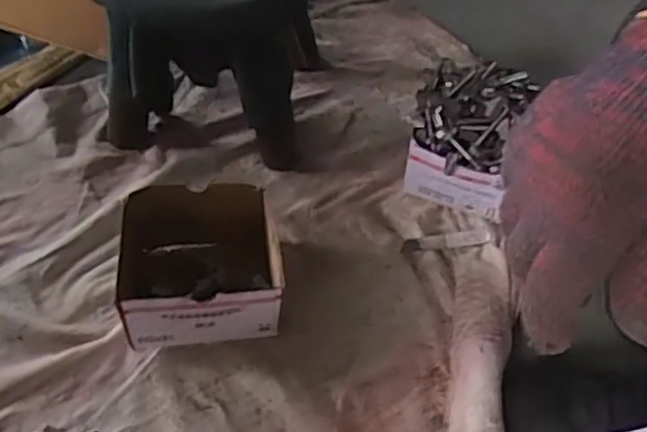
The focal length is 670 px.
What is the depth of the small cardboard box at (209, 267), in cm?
65.8
